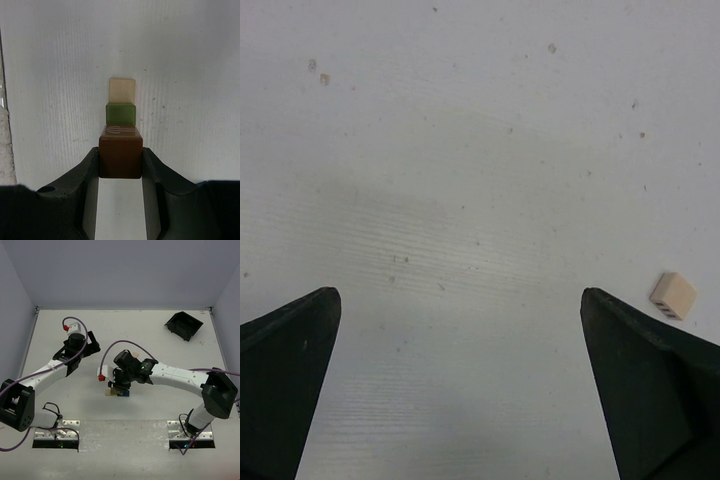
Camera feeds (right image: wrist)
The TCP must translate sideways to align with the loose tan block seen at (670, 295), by seven inches to the right.
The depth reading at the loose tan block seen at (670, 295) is fourteen inches.
